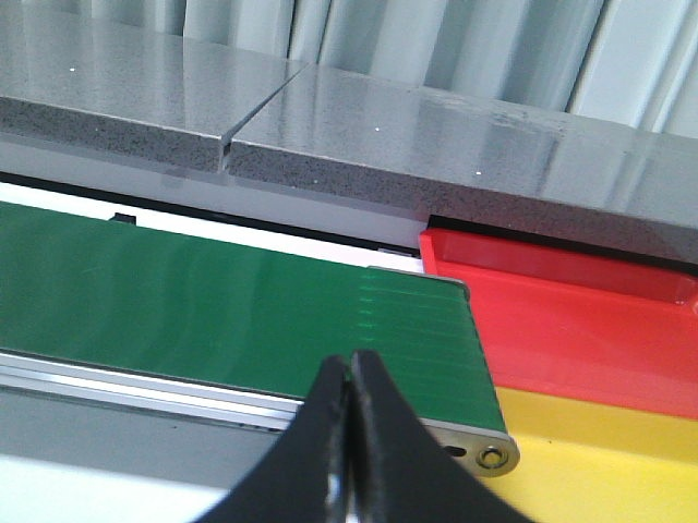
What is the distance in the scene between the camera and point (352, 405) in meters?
0.09

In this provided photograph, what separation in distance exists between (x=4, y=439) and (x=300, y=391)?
157mm

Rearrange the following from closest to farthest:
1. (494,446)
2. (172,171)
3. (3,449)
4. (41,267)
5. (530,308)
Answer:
(494,446) < (3,449) < (41,267) < (530,308) < (172,171)

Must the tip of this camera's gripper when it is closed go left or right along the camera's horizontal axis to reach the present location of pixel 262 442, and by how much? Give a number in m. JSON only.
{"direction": "left", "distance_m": 0.046}

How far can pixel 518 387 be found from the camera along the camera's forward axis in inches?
13.90

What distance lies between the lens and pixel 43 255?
0.33 metres

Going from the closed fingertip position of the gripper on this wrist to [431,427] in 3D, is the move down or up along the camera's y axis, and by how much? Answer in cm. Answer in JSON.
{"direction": "down", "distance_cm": 5.4}

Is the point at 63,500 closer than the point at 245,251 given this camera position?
Yes

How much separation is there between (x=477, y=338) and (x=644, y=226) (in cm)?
29.5

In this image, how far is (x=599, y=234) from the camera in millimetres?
534

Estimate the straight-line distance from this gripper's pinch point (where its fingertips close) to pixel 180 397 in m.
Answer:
0.17

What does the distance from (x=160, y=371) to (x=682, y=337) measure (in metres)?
0.48

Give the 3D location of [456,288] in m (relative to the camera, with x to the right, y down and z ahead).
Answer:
(0.075, 0.027, 0.384)

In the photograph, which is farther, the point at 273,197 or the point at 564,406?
the point at 273,197

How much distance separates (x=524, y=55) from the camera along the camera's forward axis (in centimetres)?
103.1

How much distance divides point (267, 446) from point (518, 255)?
1.215ft

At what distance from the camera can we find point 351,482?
9.4cm

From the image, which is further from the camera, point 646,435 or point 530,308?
point 530,308

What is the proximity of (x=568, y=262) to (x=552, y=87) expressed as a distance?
0.61m

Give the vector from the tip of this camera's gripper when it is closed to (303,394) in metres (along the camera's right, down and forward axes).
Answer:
(-0.025, 0.040, 0.146)

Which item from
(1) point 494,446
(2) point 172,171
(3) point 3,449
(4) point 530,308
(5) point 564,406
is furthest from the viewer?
(2) point 172,171

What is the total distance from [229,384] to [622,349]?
0.37 meters

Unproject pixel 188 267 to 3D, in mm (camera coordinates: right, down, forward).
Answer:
(-107, 11, 349)

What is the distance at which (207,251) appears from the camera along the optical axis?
0.37 metres

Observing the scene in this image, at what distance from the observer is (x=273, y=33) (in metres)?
1.01

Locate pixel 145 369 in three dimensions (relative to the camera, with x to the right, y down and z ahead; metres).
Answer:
(-0.100, 0.058, 0.260)

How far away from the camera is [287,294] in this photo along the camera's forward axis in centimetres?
34.1
